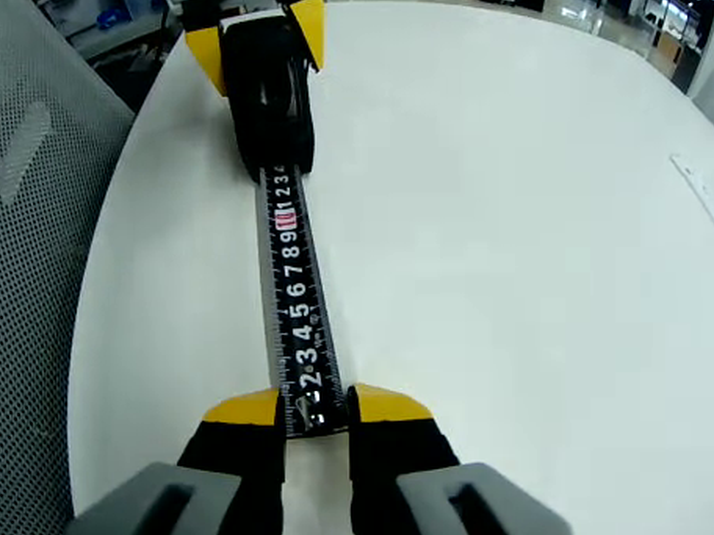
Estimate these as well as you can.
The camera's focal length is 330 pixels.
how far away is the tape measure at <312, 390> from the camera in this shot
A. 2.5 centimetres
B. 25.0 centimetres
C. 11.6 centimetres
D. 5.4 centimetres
C
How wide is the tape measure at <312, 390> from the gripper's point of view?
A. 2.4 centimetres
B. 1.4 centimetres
A
